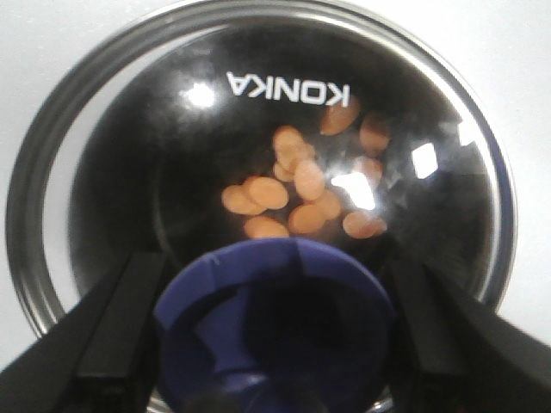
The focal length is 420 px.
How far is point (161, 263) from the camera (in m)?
0.102
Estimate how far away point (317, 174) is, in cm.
23.7
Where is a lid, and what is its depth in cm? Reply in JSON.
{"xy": [226, 122], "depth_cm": 22.2}
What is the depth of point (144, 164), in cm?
22.3
